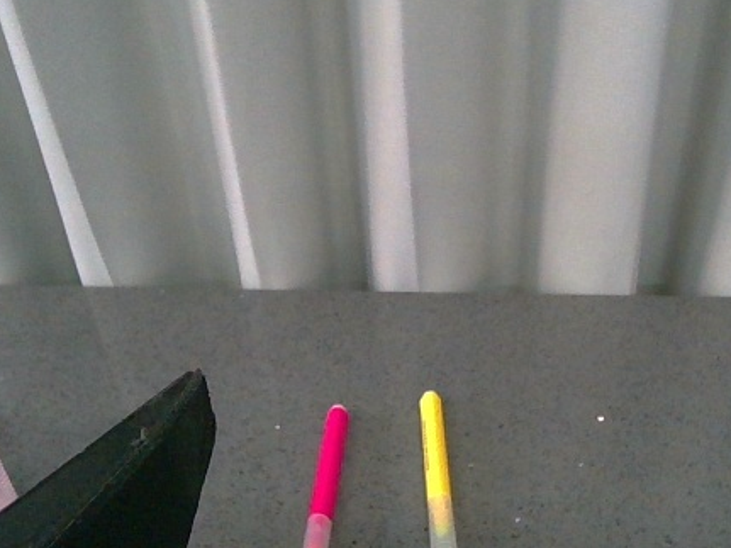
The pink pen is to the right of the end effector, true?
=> No.
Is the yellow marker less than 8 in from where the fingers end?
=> No.
